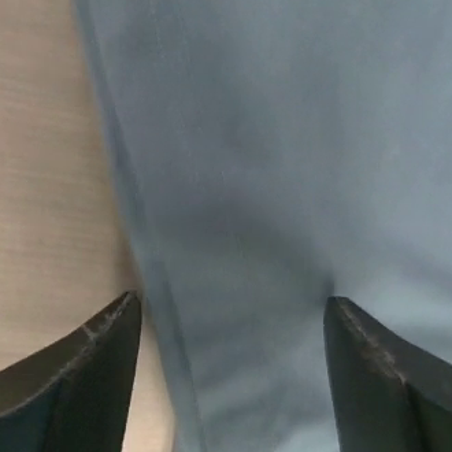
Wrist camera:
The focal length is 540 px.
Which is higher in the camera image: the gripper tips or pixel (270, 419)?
the gripper tips
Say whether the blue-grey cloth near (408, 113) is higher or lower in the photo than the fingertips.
higher
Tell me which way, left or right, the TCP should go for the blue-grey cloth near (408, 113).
right
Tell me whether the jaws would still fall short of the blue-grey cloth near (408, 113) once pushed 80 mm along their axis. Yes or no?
no
